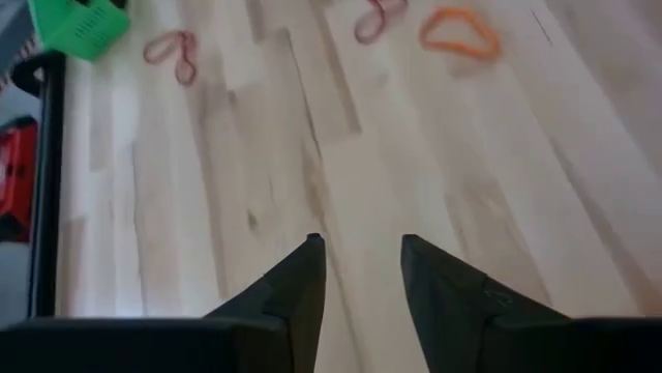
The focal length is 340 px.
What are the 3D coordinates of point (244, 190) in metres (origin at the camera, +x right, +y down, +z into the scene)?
(-0.089, 0.000, 0.333)

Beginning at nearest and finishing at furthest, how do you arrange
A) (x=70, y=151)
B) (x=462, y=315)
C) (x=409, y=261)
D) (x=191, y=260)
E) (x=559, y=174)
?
(x=462, y=315), (x=409, y=261), (x=559, y=174), (x=191, y=260), (x=70, y=151)

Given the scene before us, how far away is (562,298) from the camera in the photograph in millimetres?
220

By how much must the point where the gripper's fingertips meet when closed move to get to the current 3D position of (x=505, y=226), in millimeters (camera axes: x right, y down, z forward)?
(115, 8, 133)

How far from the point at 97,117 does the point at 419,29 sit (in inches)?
16.70

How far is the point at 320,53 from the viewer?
1.122 feet

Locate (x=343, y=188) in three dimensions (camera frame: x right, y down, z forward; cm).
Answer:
(0.9, -0.1, 29.5)

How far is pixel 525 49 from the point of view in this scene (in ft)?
0.883

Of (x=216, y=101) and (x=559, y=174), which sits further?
(x=216, y=101)

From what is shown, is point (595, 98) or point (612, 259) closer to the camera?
point (612, 259)

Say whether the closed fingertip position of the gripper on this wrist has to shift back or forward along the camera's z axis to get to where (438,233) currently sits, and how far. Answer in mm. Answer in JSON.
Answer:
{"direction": "forward", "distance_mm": 149}

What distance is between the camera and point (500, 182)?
251mm

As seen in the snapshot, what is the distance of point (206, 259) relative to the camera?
1.076ft

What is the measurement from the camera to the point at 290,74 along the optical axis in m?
0.349

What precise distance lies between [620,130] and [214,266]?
34.8 centimetres

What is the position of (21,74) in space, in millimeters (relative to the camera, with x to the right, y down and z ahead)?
(-464, -171, 493)

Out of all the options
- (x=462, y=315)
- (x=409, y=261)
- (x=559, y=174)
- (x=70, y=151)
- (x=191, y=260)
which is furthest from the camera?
(x=70, y=151)

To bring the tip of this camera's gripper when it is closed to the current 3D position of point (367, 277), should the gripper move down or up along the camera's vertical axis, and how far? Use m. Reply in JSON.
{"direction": "down", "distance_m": 0.051}

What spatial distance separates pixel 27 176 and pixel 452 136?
1704mm

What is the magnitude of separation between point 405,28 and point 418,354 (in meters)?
0.280

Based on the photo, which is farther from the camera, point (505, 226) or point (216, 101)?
point (216, 101)

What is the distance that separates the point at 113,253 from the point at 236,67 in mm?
251

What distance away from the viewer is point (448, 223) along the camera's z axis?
25.7 centimetres

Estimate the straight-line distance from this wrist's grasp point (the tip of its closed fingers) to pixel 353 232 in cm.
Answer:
17.4

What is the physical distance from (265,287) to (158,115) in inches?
15.93

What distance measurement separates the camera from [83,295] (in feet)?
1.226

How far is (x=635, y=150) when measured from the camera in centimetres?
22.6
